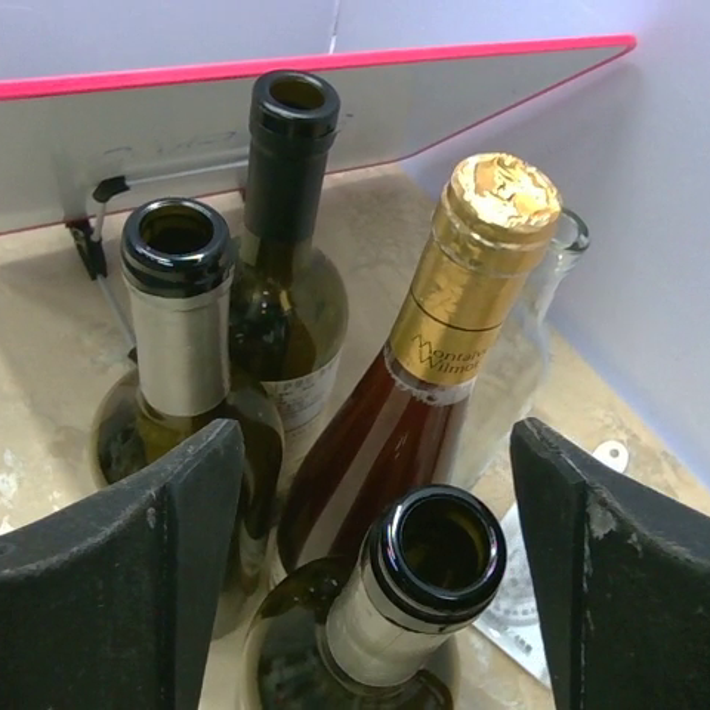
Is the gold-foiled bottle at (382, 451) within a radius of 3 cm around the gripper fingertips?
no

